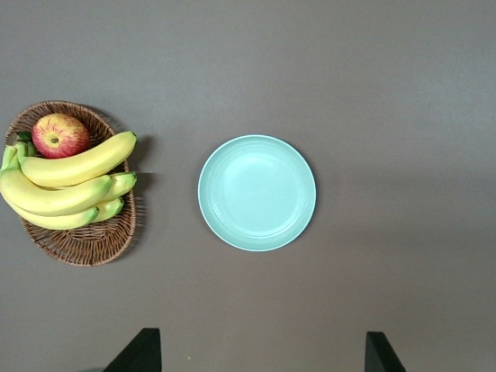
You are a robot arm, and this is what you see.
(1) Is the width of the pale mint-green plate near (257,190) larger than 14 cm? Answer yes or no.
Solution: Yes.
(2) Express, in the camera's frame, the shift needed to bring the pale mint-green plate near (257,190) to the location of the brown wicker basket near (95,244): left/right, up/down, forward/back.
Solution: 29.4 cm left, then 9.5 cm down, then 1.9 cm forward.
